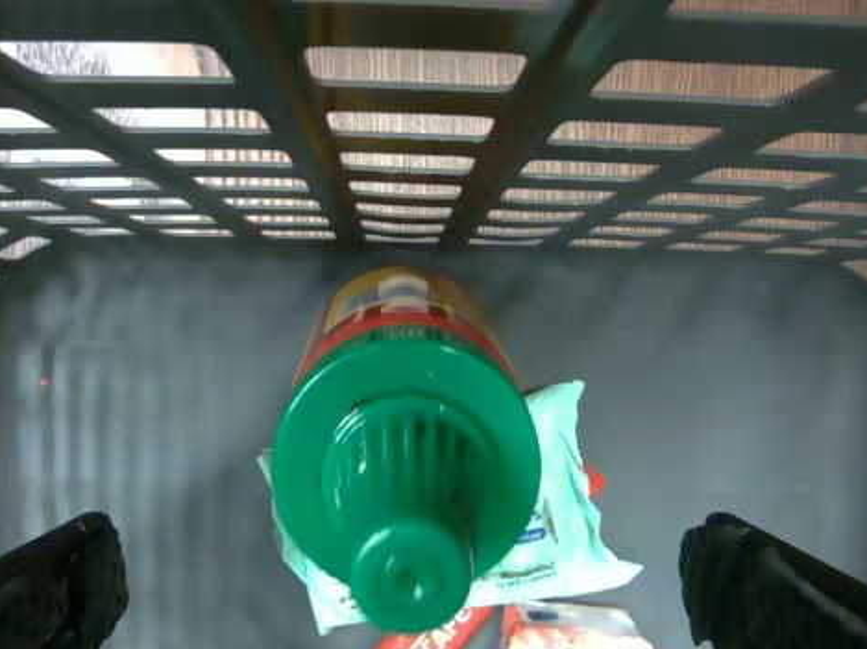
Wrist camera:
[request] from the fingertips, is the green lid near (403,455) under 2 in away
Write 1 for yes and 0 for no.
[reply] 1
